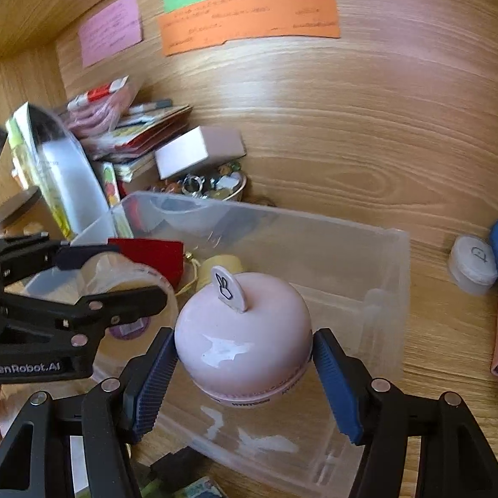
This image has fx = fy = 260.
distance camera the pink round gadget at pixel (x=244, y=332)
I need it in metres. 0.091 metres
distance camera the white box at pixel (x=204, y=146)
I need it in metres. 0.226 metres
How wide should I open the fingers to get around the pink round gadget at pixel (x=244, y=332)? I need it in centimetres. 5.6 centimetres
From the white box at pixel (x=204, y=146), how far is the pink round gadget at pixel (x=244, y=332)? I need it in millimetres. 197 millimetres
